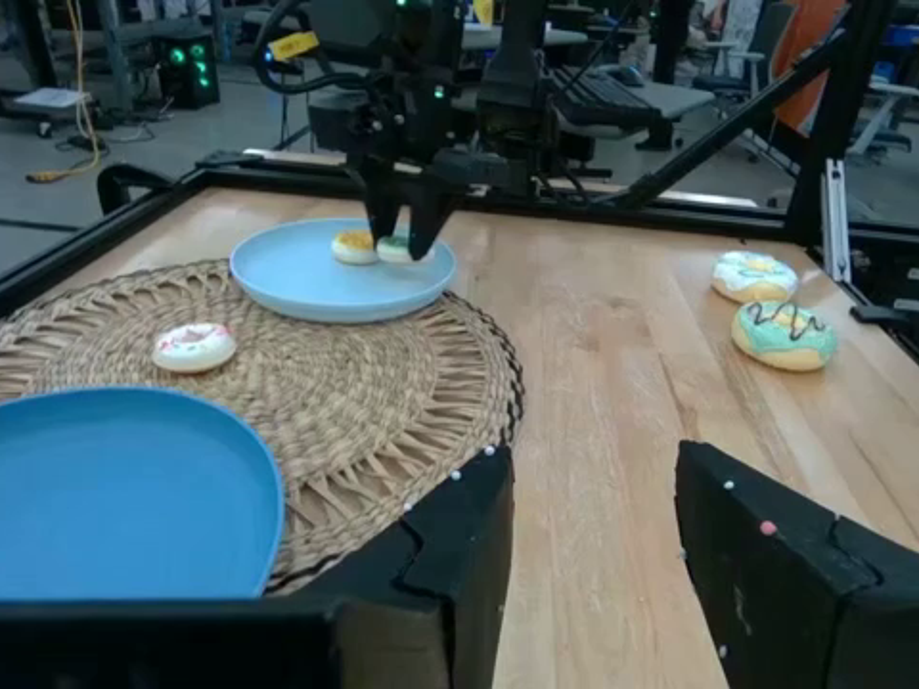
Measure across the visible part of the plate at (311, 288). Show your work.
Real size ~ 17.8 cm
Edge pixels: (232, 270), (454, 270)
Size in pixels = 454 - 232 = 222 px
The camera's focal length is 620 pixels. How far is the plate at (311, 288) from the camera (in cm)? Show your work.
Depth = focal length * real size / size in pixels = 620 * 17.8 / 222 = 49.7 cm
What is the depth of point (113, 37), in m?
3.47
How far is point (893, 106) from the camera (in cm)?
346.0
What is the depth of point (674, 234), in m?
0.74
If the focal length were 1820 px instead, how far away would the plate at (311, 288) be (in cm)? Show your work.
Depth = focal length * real size / size in pixels = 1820 * 17.8 / 222 = 145.9 cm
